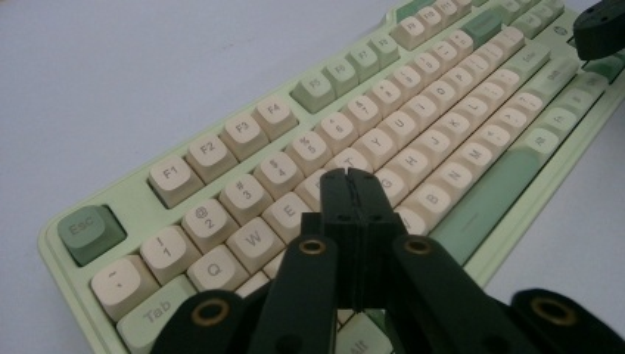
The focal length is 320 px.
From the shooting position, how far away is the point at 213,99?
0.709 feet

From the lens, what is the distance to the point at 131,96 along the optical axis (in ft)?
0.71

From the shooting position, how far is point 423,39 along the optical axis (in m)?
0.21

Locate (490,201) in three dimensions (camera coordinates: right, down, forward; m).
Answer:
(0.082, 0.011, 0.147)

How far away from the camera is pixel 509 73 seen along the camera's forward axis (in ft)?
0.64

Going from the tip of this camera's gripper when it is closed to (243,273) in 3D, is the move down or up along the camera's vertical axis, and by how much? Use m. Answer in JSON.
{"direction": "down", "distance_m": 0.030}

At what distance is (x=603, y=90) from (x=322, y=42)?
0.626 feet

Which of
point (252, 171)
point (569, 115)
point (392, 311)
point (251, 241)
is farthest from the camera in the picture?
point (569, 115)

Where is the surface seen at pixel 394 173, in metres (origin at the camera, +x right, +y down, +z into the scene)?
(0.038, -0.002, 0.151)

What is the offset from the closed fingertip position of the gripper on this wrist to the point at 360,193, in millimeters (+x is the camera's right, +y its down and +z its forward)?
(3, -3, -29)

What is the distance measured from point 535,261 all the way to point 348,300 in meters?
0.14

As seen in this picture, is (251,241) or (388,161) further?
(388,161)

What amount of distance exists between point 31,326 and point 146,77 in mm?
162

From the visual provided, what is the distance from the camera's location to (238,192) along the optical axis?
0.14 m

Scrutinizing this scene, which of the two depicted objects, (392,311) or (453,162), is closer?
(392,311)

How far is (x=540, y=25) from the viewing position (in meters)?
0.23

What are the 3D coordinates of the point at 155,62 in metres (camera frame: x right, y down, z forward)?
(-0.116, -0.085, 0.235)

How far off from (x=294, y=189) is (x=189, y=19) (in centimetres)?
20.5

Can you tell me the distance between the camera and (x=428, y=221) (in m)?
0.14

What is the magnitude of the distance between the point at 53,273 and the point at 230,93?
5.60 inches

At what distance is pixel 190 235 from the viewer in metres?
0.13

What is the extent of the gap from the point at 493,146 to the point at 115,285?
17.9cm

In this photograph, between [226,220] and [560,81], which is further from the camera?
[560,81]

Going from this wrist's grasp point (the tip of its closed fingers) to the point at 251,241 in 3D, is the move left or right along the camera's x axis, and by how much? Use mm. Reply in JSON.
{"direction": "left", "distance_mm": 34}

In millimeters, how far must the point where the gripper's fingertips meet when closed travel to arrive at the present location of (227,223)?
50

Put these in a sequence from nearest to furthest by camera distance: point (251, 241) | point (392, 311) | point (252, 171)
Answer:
point (392, 311) → point (251, 241) → point (252, 171)

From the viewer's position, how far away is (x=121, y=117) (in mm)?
205
